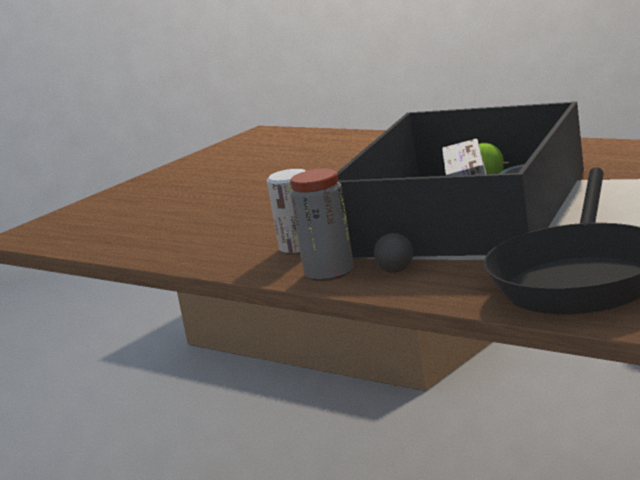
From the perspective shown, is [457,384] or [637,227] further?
[457,384]

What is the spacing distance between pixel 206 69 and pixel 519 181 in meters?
2.73

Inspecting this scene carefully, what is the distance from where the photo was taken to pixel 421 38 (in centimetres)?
450.5

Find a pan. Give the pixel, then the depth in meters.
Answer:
[570,263], 1.753 meters

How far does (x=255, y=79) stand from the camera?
442.8cm

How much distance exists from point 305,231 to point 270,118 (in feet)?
8.78

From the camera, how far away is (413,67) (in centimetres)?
452.9

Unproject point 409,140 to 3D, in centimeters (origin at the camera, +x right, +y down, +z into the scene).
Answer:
(15.6, -17.4, 223.5)

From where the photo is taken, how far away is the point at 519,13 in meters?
4.55

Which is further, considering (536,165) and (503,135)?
(503,135)

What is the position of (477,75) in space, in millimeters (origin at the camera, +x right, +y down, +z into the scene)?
(564, -589, 4584)

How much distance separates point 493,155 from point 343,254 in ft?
1.36

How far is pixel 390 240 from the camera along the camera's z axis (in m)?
1.82

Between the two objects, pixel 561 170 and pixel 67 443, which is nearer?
pixel 561 170

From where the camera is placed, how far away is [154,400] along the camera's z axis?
331.3cm

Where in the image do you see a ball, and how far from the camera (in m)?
[393, 252], 1.814 m

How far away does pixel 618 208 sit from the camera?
1951mm

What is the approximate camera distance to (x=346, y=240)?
1.85 m

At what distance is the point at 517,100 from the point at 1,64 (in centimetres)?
181.8
